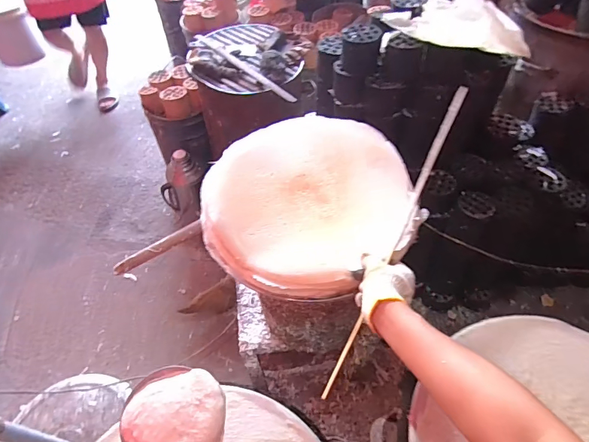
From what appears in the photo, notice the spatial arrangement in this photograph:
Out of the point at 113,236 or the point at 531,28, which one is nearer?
the point at 531,28

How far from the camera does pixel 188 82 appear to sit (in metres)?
1.619

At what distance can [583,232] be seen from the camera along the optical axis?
1334 millimetres

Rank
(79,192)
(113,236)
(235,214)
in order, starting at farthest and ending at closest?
1. (79,192)
2. (113,236)
3. (235,214)

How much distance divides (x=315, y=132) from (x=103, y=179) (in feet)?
5.505

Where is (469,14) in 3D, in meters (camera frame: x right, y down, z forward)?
(0.385, -0.454, 0.882)

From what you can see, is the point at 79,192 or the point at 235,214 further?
the point at 79,192

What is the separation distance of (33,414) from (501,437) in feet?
4.967

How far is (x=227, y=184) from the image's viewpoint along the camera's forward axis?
2.373 feet

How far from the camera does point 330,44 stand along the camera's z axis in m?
1.148

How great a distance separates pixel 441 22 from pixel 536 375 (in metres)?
0.742

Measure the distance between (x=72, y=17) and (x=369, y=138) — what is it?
2209mm

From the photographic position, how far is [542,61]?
1174 millimetres

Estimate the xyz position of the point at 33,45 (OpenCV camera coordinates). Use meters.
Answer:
(-1.535, -1.032, 2.355)

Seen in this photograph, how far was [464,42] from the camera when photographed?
906 mm

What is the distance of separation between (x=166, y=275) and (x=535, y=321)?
1.353m

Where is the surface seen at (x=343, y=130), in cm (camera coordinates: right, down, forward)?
(9.8, -18.2, 80.4)

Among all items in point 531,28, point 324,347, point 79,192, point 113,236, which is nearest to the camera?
point 324,347

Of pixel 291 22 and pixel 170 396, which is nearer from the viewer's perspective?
pixel 170 396

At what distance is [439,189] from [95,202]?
165.2 centimetres

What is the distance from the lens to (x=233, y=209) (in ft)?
2.296

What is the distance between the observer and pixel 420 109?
3.453ft

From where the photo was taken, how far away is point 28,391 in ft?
4.685
